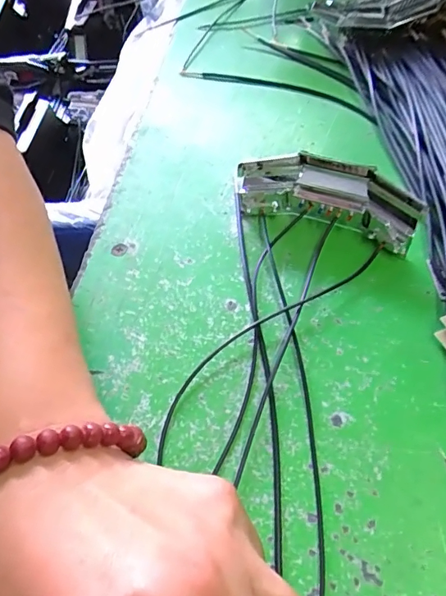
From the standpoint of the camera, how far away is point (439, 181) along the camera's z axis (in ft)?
0.89

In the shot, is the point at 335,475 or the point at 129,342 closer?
the point at 335,475

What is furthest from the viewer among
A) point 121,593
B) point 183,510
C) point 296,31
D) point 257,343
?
point 296,31

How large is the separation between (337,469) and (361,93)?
268 millimetres

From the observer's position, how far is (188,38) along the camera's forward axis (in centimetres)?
41.9

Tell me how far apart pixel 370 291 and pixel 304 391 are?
6.6 cm

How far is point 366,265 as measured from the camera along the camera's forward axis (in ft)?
0.80

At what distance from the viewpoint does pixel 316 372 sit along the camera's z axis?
214 millimetres

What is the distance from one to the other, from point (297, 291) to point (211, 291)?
45 mm

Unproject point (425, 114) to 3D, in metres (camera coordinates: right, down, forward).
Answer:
(0.130, -0.117, 0.300)

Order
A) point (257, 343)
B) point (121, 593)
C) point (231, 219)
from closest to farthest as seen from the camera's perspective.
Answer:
point (121, 593)
point (257, 343)
point (231, 219)

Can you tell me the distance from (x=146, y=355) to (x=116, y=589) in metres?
0.12

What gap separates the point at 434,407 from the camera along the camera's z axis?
7.86 inches

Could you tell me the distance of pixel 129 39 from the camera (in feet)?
1.68

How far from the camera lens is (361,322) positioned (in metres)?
0.23

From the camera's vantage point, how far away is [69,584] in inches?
4.78

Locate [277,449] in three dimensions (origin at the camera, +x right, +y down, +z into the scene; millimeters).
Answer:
(23, 63, 197)

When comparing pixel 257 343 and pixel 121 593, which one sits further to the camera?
pixel 257 343

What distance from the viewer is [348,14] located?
14.29 inches

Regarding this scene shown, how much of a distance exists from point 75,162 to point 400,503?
0.52 meters

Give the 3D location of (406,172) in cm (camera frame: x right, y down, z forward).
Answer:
(11.2, -7.6, 28.6)

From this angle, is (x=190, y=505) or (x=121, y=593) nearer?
(x=121, y=593)

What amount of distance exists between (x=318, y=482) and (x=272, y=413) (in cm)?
3.3
